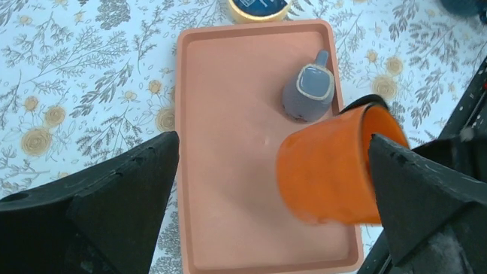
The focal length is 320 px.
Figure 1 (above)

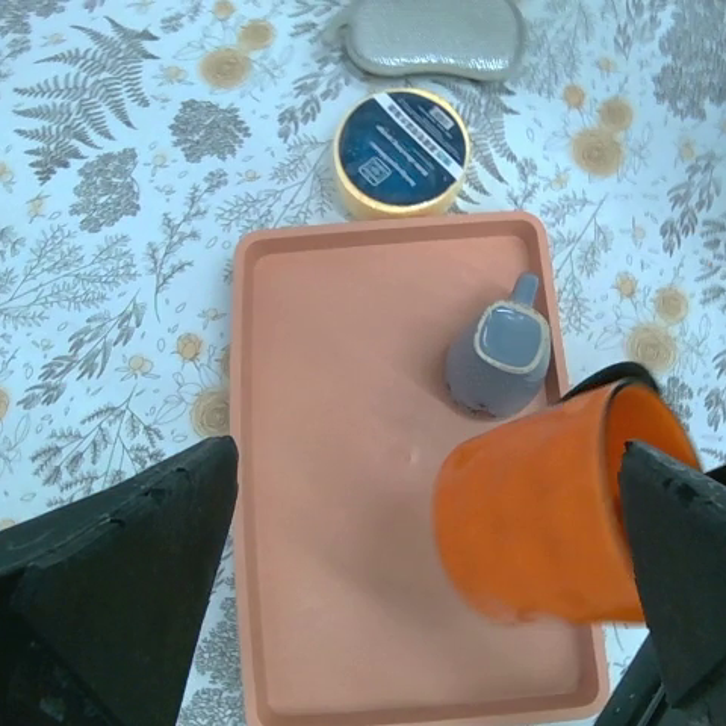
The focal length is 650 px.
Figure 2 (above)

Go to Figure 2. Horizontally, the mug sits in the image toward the right.
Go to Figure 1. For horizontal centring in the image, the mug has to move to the left.
